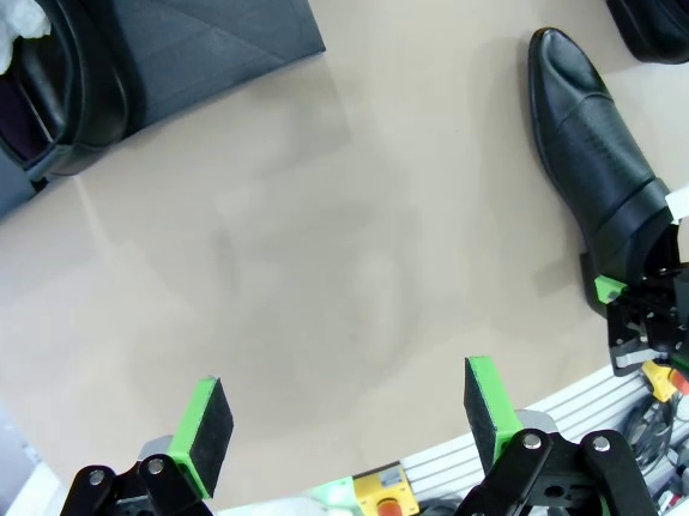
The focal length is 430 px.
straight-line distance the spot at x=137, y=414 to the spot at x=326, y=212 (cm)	27.1
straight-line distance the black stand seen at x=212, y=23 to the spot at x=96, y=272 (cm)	23.1
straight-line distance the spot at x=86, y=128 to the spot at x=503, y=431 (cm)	21.0
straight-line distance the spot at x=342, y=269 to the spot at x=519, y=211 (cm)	16.1
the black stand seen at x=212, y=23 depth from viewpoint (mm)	232
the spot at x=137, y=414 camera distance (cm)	37.6
